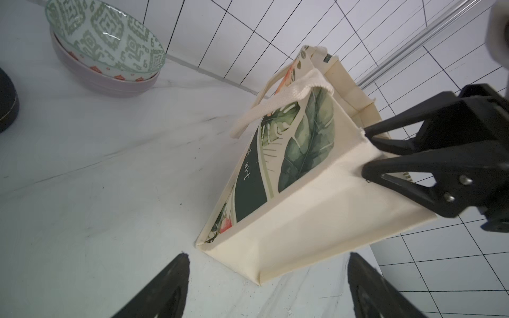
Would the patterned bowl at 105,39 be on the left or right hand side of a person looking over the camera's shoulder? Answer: left
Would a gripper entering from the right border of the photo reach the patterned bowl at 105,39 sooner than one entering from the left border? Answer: no
